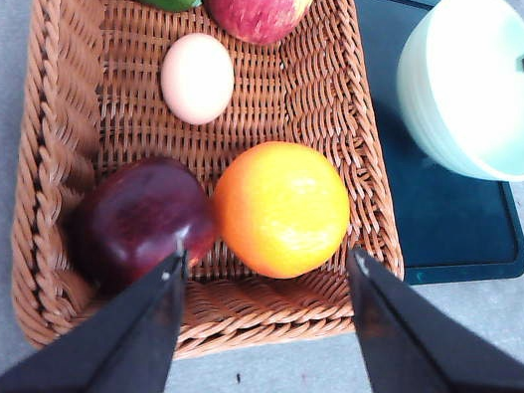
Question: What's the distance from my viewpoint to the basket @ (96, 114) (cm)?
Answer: 26.7

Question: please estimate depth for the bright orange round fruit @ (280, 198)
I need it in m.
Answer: 0.235

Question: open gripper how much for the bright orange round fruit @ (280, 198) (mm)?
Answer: 74

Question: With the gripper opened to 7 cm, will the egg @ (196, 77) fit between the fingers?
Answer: Yep.

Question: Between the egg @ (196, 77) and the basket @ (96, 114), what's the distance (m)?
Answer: 0.063

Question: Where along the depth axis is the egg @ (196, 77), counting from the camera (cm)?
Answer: 26.6

